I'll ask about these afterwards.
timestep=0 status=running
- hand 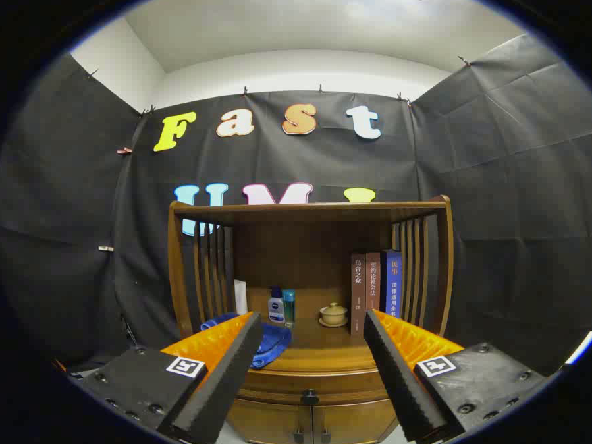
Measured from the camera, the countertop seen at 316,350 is 45 centimeters away.
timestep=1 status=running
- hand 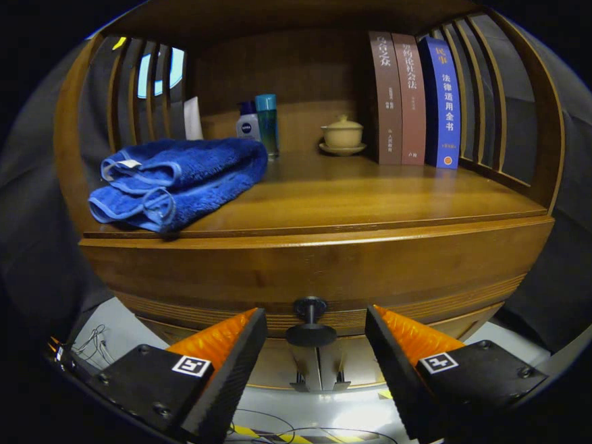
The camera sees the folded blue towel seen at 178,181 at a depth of 16 centimeters.
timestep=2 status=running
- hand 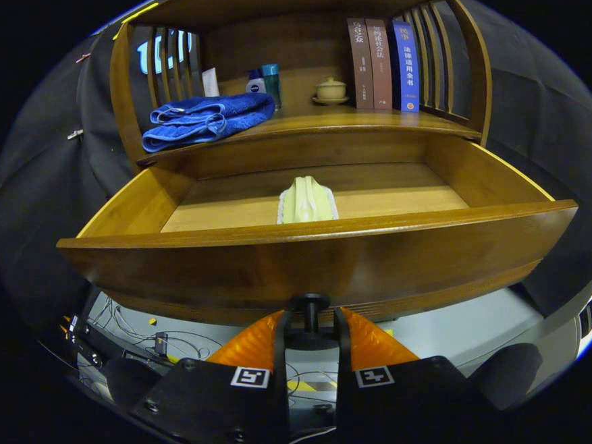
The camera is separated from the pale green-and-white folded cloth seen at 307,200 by 24 centimeters.
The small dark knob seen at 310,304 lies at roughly 13 centimeters from the camera.
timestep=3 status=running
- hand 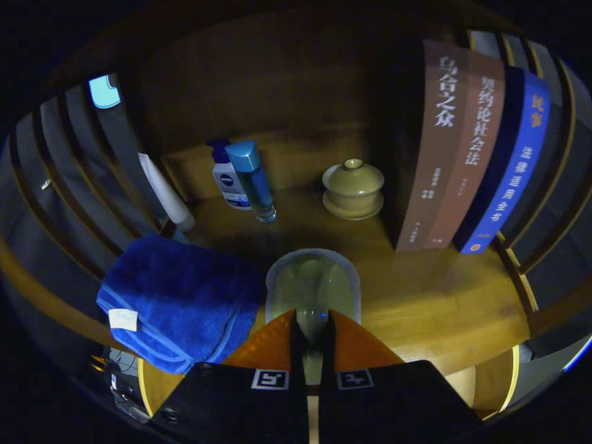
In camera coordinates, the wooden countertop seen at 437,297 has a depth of 19 centimeters.
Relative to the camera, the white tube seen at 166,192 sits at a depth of 29 centimeters.
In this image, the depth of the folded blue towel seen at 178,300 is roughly 18 centimeters.
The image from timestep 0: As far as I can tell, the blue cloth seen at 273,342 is 43 centimeters from the camera.
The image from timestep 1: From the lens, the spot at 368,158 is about 34 centimeters away.
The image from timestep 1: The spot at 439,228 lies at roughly 13 centimeters from the camera.
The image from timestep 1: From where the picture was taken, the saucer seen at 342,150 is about 35 centimeters away.
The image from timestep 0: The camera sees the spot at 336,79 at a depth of 138 centimeters.
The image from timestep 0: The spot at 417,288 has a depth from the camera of 47 centimeters.
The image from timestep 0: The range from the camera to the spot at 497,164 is 63 centimeters.
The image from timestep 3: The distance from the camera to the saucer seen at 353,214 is 29 centimeters.
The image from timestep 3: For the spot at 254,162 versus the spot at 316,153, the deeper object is the spot at 316,153.
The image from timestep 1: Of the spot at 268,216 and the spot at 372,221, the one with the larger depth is the spot at 268,216.
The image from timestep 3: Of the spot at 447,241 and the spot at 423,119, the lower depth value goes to the spot at 423,119.
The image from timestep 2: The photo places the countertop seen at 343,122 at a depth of 26 centimeters.
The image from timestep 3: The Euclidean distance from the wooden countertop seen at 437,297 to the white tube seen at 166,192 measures 40 centimeters.
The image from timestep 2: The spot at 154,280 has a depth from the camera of 13 centimeters.
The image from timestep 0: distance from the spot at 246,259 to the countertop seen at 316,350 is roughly 42 centimeters
